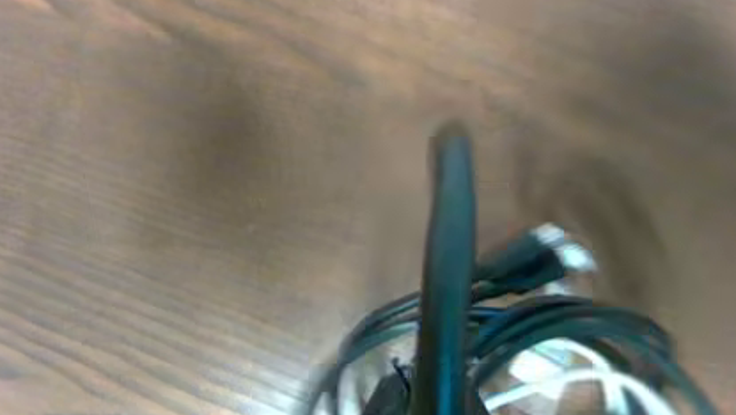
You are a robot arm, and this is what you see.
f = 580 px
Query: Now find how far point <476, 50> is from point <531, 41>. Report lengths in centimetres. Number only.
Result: 2.9
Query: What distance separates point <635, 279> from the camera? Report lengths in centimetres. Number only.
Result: 25.9
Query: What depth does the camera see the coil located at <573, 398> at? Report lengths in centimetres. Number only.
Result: 25.0
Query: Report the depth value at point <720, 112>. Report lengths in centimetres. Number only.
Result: 27.1
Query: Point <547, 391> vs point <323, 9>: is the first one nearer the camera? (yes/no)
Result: Yes.
